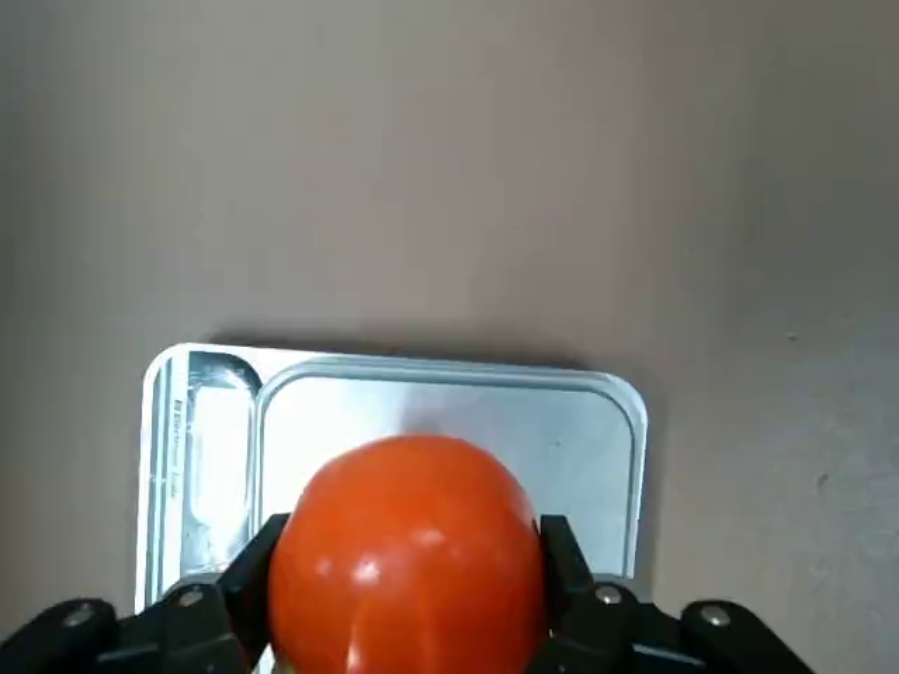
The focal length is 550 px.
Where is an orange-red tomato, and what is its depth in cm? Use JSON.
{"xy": [408, 572], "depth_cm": 11.4}
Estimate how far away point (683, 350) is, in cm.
23.4
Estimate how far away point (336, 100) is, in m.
0.231
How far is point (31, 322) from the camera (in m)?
0.239
